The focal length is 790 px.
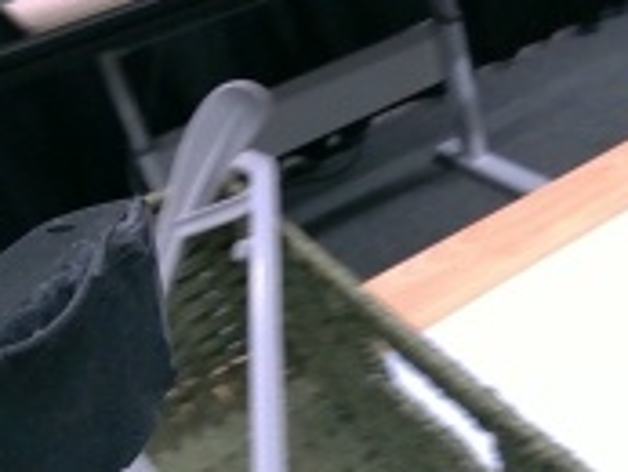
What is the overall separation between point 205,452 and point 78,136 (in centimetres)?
130.9

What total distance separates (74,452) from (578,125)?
207.1cm

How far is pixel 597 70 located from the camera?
2.29 m

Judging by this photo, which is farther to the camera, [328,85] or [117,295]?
[328,85]

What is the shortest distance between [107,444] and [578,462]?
0.14 m

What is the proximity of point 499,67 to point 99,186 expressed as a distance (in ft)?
4.66

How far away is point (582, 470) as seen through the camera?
183 mm

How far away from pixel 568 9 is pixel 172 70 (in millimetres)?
1404

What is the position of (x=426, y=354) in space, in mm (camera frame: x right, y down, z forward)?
(35, 36, 238)

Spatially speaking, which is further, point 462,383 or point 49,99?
point 49,99

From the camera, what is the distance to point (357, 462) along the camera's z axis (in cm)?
36.0

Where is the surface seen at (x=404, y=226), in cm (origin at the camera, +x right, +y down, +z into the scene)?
(21.7, -2.0, 183.4)

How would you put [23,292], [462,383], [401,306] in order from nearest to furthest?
[23,292] < [462,383] < [401,306]

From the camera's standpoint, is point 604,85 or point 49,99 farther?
point 604,85

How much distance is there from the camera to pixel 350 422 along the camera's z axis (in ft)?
1.26

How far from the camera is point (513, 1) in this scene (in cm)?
242.2

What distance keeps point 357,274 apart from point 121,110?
1.878 ft

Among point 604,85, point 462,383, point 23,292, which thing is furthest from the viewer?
point 604,85

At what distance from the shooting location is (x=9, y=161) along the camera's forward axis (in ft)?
5.17

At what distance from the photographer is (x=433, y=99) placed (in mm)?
2467

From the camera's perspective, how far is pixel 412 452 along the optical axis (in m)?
0.31

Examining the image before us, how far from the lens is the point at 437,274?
514 mm

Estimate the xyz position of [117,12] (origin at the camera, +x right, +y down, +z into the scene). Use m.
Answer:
(-0.244, -0.285, 1.074)
